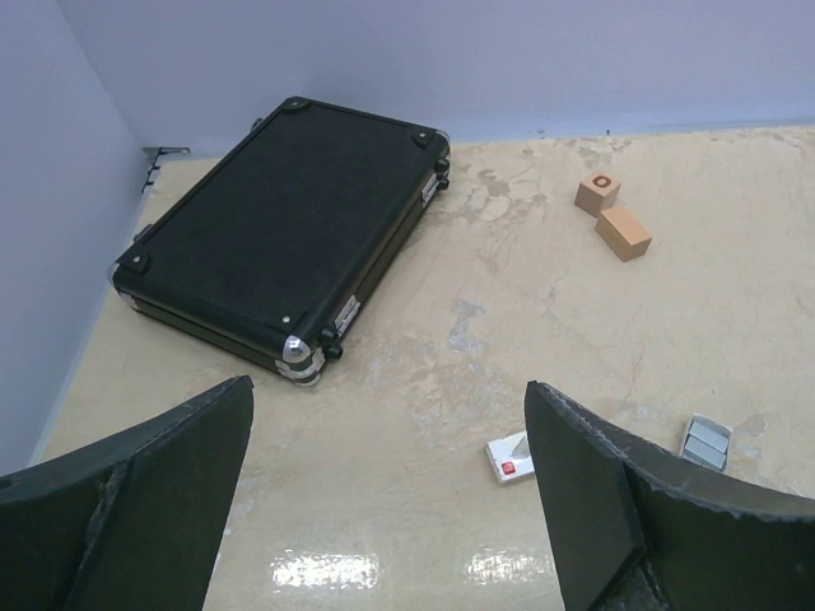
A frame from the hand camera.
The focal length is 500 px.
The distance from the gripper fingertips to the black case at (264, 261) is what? roughly 30.4 centimeters
